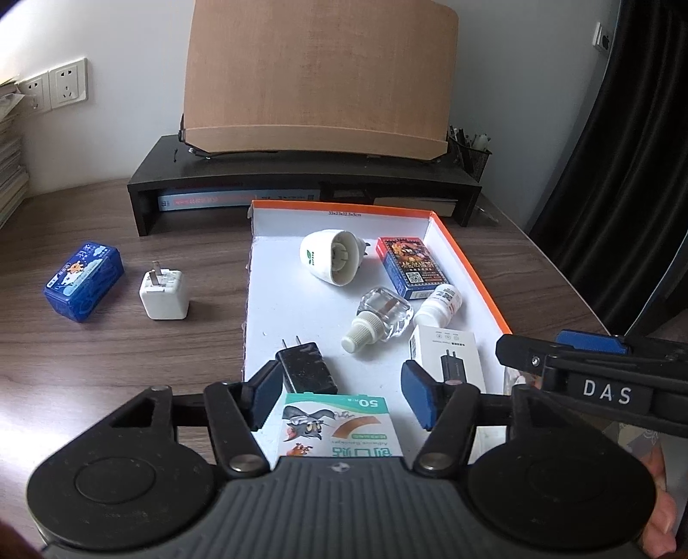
Is the card deck box located at column 409, row 269 less than 0.2 metres away from where the picture was taken? Yes or no?
no
In this picture, how far from the camera is the small white pill bottle located at column 441, row 303?
0.29 metres
Tell me the distance from the viewpoint to the white charger cube located at column 164, row 295.
0.25 metres
Determine whether the black charger plug located at column 308, row 368 is located at a distance greater than 0.5 metres from the camera. Yes or no?
no
What's the distance to the orange-rimmed tray located at column 465, row 265 from the camera position?
0.33 metres
Which is nearer in depth, the wooden desk located at column 129, row 344 or the tilted wooden board located at column 318, row 73?
the wooden desk
Who's farther from the camera here, the blue box located at column 84, row 286 or the bandage box located at column 338, row 424?
the blue box
The black monitor riser located at column 301, row 167 is how far from the camera?
0.37 metres
